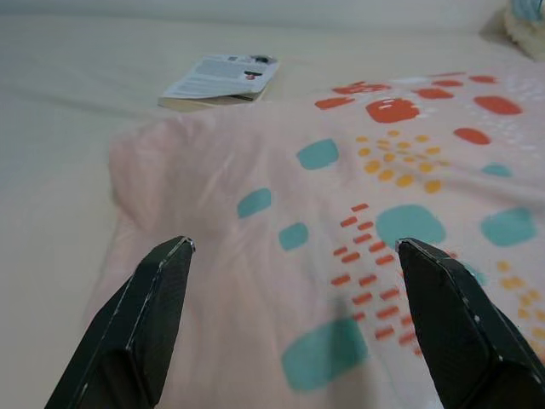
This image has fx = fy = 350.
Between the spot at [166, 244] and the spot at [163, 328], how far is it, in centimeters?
roughly 2.8 cm
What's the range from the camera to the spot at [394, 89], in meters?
It's about 0.276 m away.
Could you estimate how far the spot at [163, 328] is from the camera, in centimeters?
Depth: 8.2 cm.
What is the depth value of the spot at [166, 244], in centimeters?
It's roughly 10.3 cm from the lens.
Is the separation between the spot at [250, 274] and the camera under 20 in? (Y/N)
Y.
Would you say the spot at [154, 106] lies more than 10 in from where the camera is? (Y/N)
Y.
